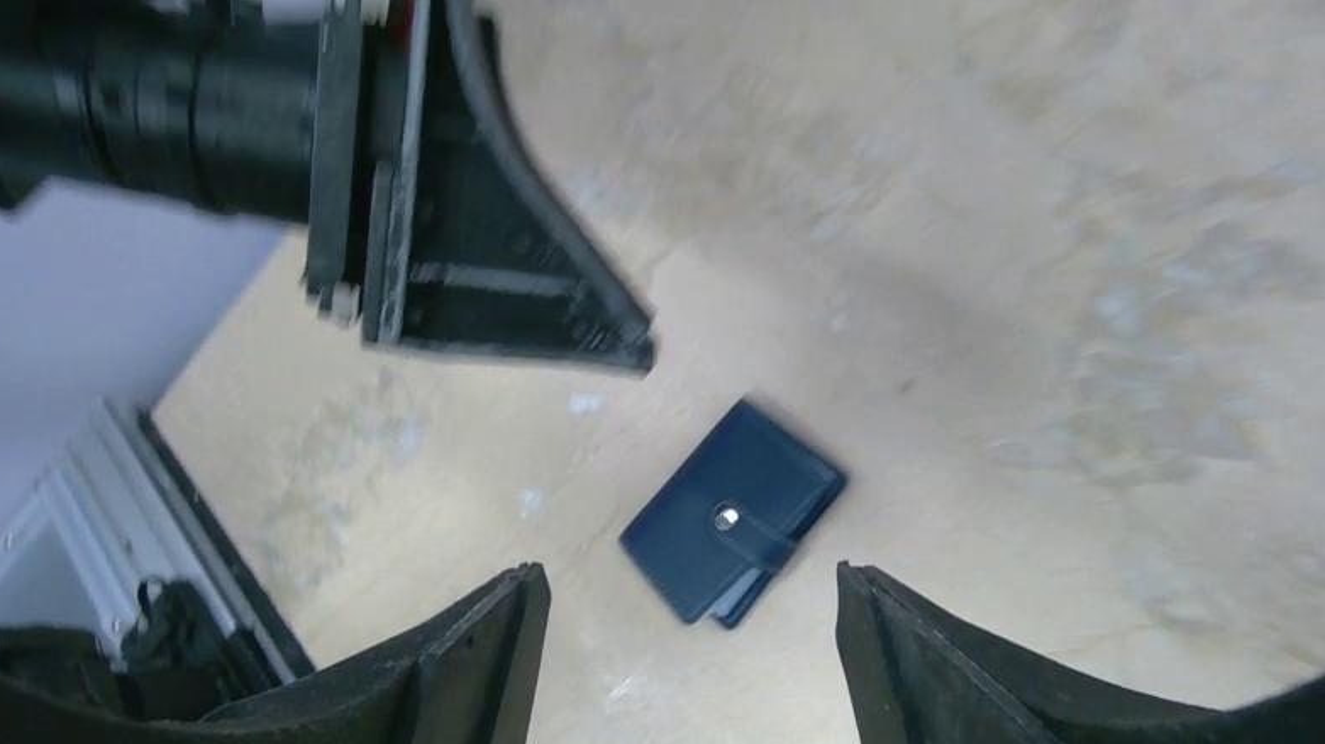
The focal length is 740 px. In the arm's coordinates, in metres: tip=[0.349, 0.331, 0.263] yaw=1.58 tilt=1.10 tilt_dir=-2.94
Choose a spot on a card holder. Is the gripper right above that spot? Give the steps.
Card holder: pixel (720, 527)
Going straight down, the gripper lands at: (867, 582)
Error right in the picture ≈ -0.071 m
Error up in the picture ≈ 0.029 m
Picture right, in the arm's axes = (cos(yaw), sin(yaw)) = (cos(1.58), sin(1.58)) = (-0.009, 1.000)
Picture up, in the arm's axes = (-sin(yaw), cos(yaw)) = (-1.000, -0.009)
Move = error right × picture right + error up × picture up = -0.071 × (-0.009, 1.000) + 0.029 × (-1.000, -0.009) = (-0.028, -0.071) m
New position = tip + move = (0.349, 0.331) + (-0.028, -0.071) = (0.321, 0.260) m
Distance to move = √((-0.028)² + (-0.071)²) = 0.076 m
Lined up (within 0.02 m)? 0.076 ≥ 0.02, so no
